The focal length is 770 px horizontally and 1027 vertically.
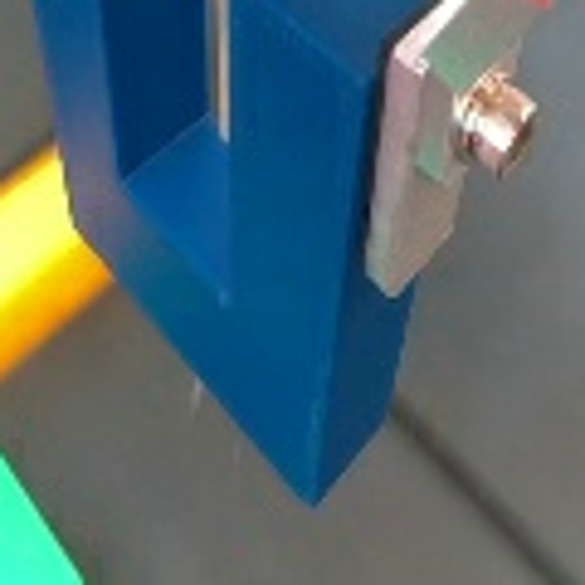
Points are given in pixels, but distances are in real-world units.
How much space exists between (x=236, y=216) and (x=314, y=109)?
0.129 feet

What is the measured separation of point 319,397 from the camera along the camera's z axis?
6.88 inches

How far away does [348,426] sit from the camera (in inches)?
7.58

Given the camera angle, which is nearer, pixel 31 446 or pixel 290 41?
pixel 290 41

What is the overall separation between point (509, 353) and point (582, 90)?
87 millimetres

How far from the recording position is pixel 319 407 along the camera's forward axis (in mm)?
177

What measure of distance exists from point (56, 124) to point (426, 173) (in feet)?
0.430

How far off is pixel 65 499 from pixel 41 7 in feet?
0.599

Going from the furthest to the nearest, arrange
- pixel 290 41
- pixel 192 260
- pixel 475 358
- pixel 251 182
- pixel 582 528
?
1. pixel 475 358
2. pixel 582 528
3. pixel 192 260
4. pixel 251 182
5. pixel 290 41

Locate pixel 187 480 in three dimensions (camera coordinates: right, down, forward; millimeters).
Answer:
(-46, 62, 336)

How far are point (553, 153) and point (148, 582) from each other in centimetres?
21.6

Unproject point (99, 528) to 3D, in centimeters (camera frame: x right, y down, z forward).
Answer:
(-8.2, 7.6, 32.2)

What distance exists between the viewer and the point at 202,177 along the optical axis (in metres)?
0.212

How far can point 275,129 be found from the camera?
0.146 metres

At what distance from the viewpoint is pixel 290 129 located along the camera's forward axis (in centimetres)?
14.2

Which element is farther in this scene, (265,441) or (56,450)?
(56,450)

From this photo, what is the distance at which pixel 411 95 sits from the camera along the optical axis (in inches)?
4.73

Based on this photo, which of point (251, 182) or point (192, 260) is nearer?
point (251, 182)

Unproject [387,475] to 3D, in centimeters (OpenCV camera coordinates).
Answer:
(4.3, 6.2, 34.4)

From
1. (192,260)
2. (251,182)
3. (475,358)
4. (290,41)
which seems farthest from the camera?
(475,358)

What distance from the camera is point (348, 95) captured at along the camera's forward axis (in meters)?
0.127

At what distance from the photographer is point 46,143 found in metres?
0.416

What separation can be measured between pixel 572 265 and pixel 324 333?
193mm
